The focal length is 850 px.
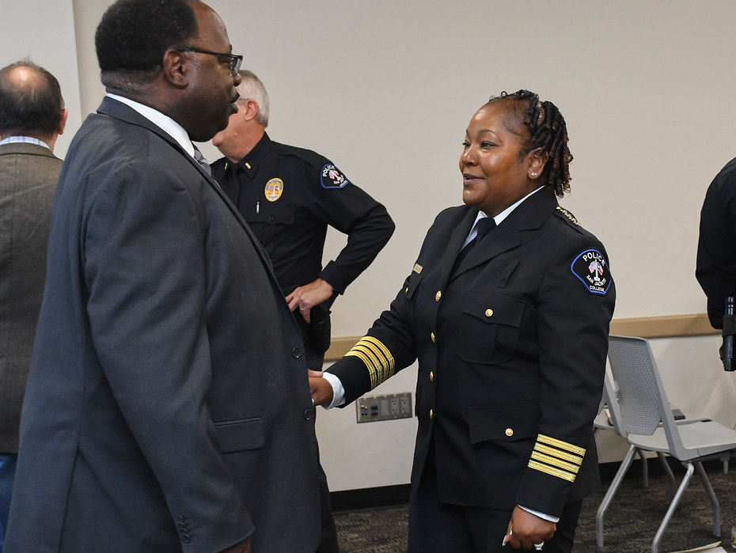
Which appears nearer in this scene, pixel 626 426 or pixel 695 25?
pixel 626 426

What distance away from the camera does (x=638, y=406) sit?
370cm

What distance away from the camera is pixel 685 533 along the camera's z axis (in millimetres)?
3934

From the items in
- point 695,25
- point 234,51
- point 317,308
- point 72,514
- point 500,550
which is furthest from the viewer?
point 695,25

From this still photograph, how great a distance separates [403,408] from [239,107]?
6.32 feet

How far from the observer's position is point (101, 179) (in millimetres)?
1340

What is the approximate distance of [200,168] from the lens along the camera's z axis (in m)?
1.48

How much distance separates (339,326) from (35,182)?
2283mm

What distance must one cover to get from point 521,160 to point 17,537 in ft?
4.40

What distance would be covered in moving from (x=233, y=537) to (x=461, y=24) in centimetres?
370

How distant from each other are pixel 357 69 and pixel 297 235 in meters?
1.38

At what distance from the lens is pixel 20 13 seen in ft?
11.9

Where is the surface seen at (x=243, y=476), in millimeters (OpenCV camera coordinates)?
(-209, 335, 1423)

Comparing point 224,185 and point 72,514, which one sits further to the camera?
point 224,185

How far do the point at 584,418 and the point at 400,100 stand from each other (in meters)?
2.89

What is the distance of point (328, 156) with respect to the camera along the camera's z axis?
4.35m

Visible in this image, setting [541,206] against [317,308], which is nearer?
[541,206]

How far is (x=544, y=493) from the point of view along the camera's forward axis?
181cm

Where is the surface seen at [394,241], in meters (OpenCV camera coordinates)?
(0.14, -0.18, 4.46)

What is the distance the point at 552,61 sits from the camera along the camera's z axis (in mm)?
4673

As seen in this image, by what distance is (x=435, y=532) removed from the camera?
2.04 m

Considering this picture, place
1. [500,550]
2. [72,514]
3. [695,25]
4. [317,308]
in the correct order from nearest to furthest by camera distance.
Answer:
[72,514] → [500,550] → [317,308] → [695,25]

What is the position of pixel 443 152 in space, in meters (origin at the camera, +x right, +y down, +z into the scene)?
(0.40, -0.66, 4.52)
